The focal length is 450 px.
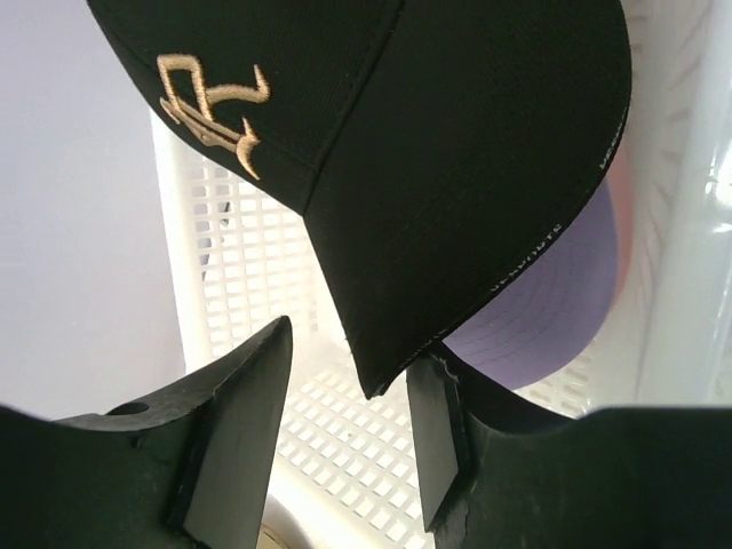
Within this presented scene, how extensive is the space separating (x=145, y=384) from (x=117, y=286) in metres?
0.20

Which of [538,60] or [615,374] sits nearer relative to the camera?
[538,60]

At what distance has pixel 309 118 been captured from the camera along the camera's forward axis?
0.12 meters

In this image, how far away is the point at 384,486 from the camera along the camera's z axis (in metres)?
0.28

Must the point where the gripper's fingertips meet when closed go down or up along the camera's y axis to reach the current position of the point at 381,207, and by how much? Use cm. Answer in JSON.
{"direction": "up", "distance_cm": 3.5}

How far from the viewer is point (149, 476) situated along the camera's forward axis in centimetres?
5.6

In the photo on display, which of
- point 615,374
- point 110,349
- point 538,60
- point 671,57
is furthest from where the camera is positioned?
point 110,349

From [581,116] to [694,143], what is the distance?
10.3 centimetres

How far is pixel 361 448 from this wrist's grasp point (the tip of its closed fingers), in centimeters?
18.4

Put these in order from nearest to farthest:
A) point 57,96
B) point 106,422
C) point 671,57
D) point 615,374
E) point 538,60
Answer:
point 106,422
point 538,60
point 671,57
point 615,374
point 57,96

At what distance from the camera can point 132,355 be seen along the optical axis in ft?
1.70

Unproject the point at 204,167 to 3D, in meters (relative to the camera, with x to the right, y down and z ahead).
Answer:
(-0.099, -0.070, 0.273)

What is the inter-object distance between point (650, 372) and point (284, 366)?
0.16m

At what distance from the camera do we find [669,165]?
166 mm

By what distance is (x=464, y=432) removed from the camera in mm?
63

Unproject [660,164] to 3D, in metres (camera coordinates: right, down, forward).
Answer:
(0.112, -0.045, 0.168)

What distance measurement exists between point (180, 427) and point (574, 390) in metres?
0.21

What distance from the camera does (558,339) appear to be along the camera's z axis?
7.17 inches

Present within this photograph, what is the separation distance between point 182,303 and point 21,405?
309 mm

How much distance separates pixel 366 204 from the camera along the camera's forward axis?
116 millimetres

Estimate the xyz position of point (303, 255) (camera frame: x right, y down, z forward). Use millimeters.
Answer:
(-49, -20, 347)

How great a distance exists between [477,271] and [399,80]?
0.156 feet

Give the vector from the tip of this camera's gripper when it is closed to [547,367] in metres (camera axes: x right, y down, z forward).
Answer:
(0.082, 0.020, 0.038)

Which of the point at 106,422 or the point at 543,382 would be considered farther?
the point at 543,382

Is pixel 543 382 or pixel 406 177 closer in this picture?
pixel 406 177

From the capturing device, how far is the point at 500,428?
66mm

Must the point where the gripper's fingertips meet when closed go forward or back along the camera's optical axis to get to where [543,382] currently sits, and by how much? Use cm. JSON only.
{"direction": "forward", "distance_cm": 8.2}
